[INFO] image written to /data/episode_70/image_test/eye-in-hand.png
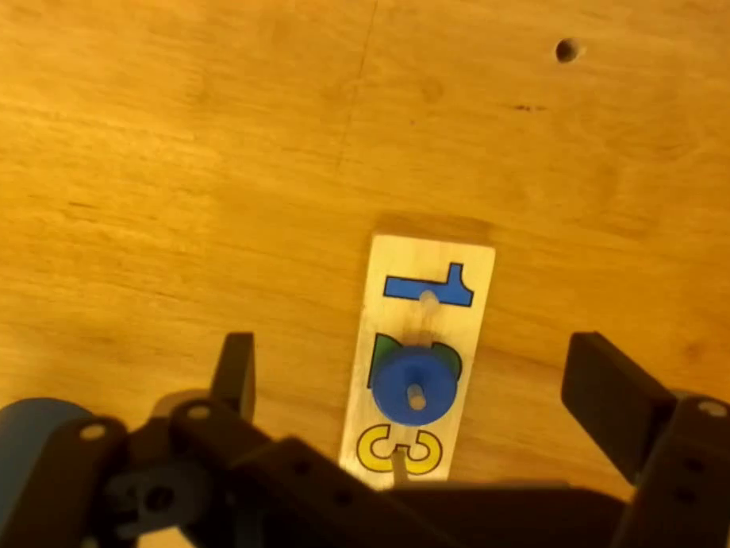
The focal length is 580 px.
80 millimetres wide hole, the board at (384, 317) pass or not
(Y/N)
Y.

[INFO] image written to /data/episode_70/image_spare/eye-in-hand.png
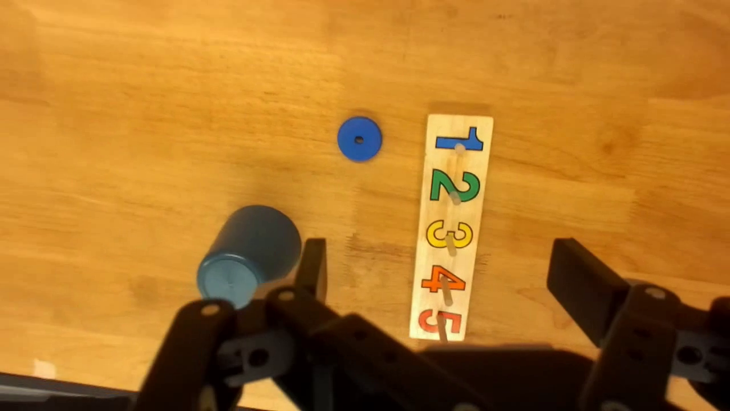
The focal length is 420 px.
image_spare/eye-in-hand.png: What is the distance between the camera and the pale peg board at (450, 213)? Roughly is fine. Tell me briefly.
Around 378 millimetres.

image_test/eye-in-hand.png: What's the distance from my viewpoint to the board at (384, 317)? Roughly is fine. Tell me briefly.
Roughly 265 millimetres.

